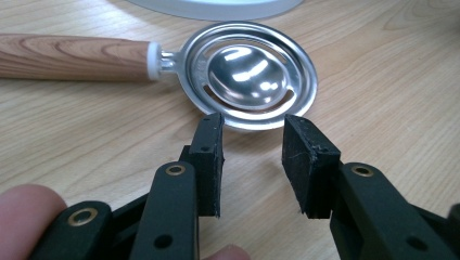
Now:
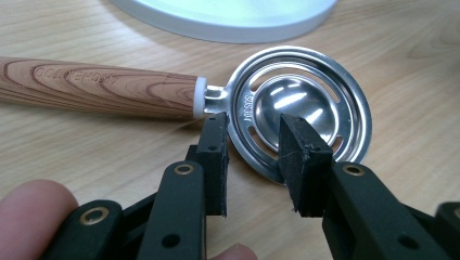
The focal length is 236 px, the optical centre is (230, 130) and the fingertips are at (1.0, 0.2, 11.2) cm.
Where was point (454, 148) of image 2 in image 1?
[425, 105]
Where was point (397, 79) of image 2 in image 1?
[374, 48]
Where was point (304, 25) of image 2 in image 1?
[286, 2]
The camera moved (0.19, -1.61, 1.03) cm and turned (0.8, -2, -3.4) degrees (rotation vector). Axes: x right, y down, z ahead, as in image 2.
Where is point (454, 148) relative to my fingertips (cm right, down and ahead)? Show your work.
Same point in image 1: (425, 105)
Lens distortion: small
Without the rotation = (425, 105) rotated by (-0.8, 2, 3.4) degrees = (440, 120)
Shift in y = 120 - 148 = -28 px
Pixels from centre = 120 - 130 = -10 px
Depth = (focal length * move down - pixels from centre * move ahead) / shift = (236 * (-1.61) - (-10) * 1.03) / (-28) = (-379.96 - (-10.3)) / (-28) = -369.66 / (-28) = 13.2 cm
Right of the camera = (x - centre x) * depth / focal length = (454 - 230) * 13.2 / 236 = 12.5 cm
Down from the camera = (y - centre y) * depth / focal length = (148 - 130) * 13.2 / 236 = 1.0 cm
From the fingertips = (right, down, depth) - fingertips = (12.5, 1.0, 13.2) - (1.0, 0.2, 11.2) = (11.5, 0.8, 2.0) cm
Between the fingers? no
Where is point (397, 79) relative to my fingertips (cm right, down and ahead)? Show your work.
Same point in image 1: (374, 48)
Lens distortion: small
Without the rotation = (374, 48) rotated by (-0.8, 2, 3.4) degrees = (390, 59)
Shift in y = 59 - 79 = -20 px
Pixels from centre = 59 - 130 = -71 px
Depth = (focal length * move down - pixels from centre * move ahead) / shift = (236 * (-1.61) - (-71) * 1.03) / (-20) = (-379.96 - (-73.13)) / (-20) = -306.83 / (-20) = 15.3 cm
Right of the camera: about 11.0 cm
Down from the camera: about -3.3 cm
From the fingertips = (right, down, depth) - fingertips = (11.0, -3.3, 15.3) - (1.0, 0.2, 11.2) = (10.0, -3.5, 4.1) cm
Between the fingers? no
